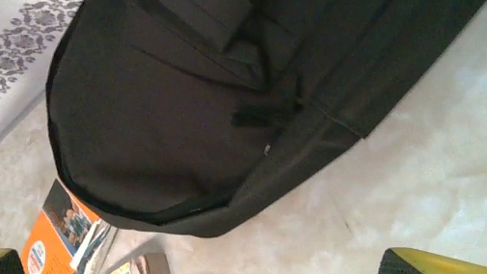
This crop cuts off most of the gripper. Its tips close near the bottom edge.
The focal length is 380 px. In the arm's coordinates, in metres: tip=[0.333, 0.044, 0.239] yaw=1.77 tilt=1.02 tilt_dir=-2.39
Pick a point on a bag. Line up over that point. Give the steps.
Bag: pixel (252, 28)
Going straight down, the gripper lands at: (415, 264)
Error right in the image ≈ -0.058 m
Error up in the image ≈ 0.164 m
Image right, in the arm's axes = (cos(yaw), sin(yaw)) = (cos(1.77), sin(1.77)) = (-0.198, 0.980)
Image up, in the arm's axes = (-sin(yaw), cos(yaw)) = (-0.980, -0.198)
Move = error right × image right + error up × image up = -0.058 × (-0.198, 0.980) + 0.164 × (-0.980, -0.198) = (-0.149, -0.089) m
Target = tip + move = (0.333, 0.044) + (-0.149, -0.089) = (0.184, -0.045) m
Length of the move = √((-0.149)² + (-0.089)²) = 0.174 m
Already lined up (within 0.02 m)? 0.174 ≥ 0.02, so no
